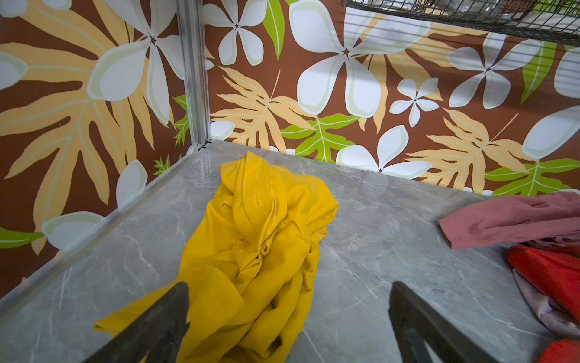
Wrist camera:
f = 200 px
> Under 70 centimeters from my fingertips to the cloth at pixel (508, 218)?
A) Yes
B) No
A
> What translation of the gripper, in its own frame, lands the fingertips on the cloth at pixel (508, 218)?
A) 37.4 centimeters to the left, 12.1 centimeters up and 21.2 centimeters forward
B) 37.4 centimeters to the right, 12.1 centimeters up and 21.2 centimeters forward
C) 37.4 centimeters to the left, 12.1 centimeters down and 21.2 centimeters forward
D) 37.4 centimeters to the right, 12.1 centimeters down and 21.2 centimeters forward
D
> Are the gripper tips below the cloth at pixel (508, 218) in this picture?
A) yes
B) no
A
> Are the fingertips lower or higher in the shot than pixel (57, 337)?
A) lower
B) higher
B
